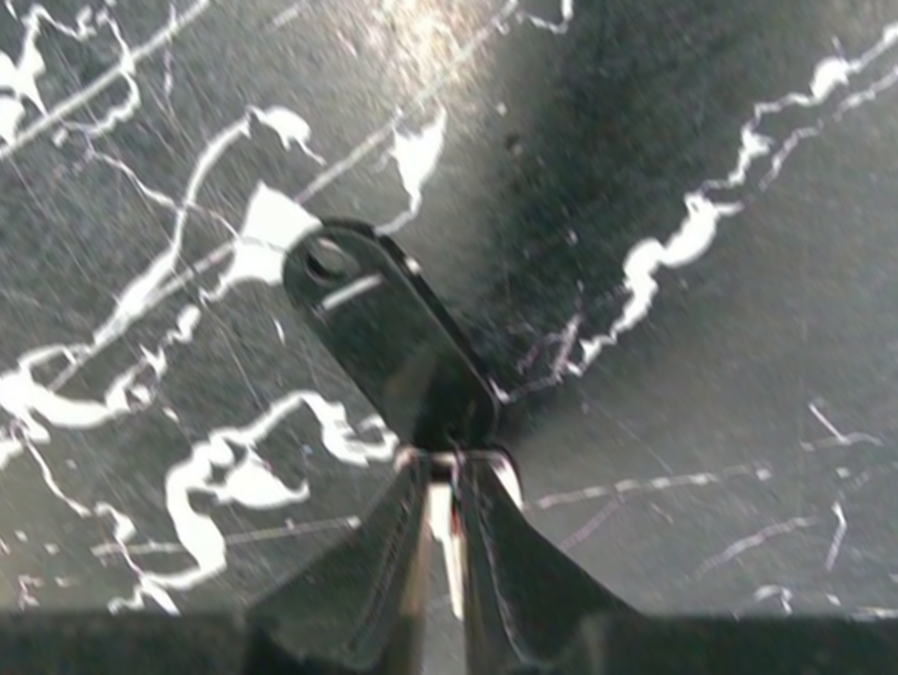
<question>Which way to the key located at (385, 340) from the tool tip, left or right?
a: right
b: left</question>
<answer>b</answer>
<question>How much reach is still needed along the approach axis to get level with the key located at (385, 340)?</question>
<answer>0.5 inches</answer>
